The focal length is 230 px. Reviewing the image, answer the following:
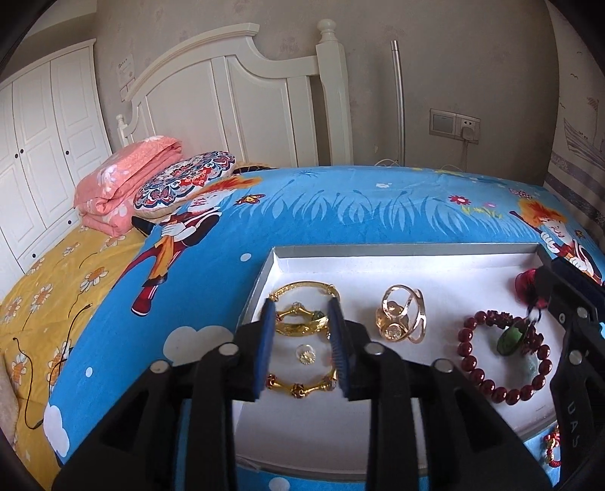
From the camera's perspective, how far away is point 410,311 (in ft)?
0.542

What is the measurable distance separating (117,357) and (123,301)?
3.29 inches

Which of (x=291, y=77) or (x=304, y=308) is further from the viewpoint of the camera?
(x=291, y=77)

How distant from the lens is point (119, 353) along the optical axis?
6.32 inches

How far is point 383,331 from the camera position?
148 mm

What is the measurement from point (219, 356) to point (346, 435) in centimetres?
9.8

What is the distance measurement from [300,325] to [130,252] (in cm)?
74.8

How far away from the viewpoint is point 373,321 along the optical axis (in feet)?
0.541

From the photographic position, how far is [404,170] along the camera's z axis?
0.391 metres

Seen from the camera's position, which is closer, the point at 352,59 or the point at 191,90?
the point at 352,59

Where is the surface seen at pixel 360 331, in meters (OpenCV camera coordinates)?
(0.024, 0.034, 0.089)

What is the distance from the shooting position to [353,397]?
0.214 ft

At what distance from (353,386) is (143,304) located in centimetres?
24.3

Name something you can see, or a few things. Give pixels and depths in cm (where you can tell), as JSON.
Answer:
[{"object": "folded pink blanket", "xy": [121, 189], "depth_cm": 72.2}, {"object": "white tray", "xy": [378, 250], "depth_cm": 19.4}, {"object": "gold bracelet", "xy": [303, 325]}, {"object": "patterned cushion", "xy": [185, 185], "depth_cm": 56.8}, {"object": "gold ring", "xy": [401, 319]}, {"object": "white headboard", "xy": [242, 94], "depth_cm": 72.4}]

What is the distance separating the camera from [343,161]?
2.414 ft

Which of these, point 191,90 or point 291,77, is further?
point 191,90

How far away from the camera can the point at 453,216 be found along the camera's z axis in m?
0.262

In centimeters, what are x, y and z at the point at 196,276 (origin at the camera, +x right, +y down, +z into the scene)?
(-11.6, 3.1, 23.8)
